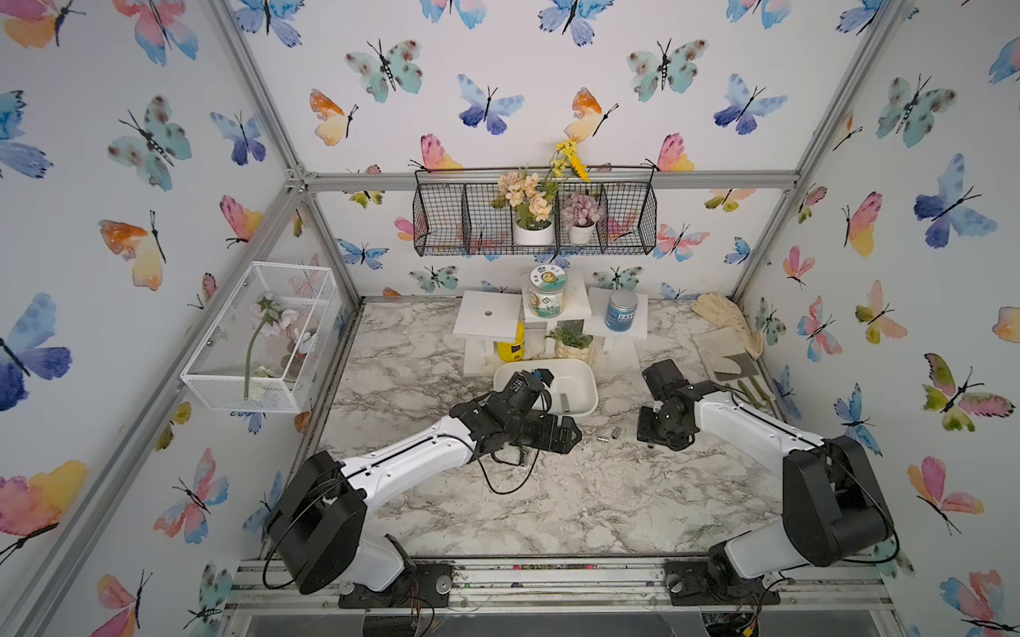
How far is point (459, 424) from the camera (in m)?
0.58
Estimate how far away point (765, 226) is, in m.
1.07
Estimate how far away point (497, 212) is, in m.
1.00
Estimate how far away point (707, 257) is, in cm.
115.4
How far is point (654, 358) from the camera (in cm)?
109.8
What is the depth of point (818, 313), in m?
0.92
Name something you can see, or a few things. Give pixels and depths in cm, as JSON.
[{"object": "beige flowers white pot", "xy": [532, 224], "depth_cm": 95.1}, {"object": "aluminium base rail", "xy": [642, 579], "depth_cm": 76.7}, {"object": "purple flowers white pot", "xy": [580, 213], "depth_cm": 91.2}, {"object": "small succulent pot", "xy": [569, 345], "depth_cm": 100.0}, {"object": "white display stand", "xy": [492, 326], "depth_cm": 96.4}, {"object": "blue can", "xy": [622, 304], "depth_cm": 89.9}]
